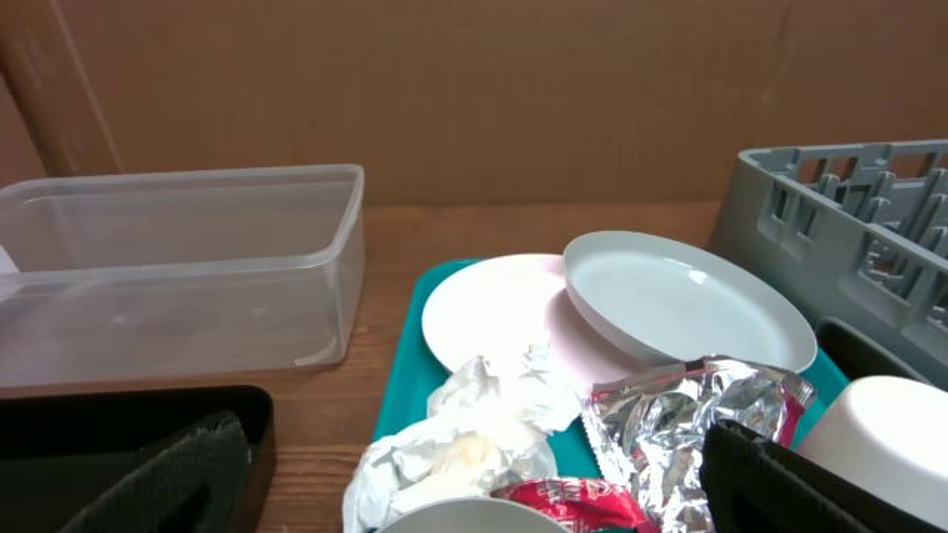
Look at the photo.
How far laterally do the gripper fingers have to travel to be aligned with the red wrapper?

0.057 m right

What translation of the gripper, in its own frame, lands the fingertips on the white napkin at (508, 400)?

0.017 m right / 0.098 m down / 0.121 m forward

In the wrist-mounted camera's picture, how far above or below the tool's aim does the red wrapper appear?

0.137 m down

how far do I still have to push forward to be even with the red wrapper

0.091 m

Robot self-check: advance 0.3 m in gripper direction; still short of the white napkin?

No

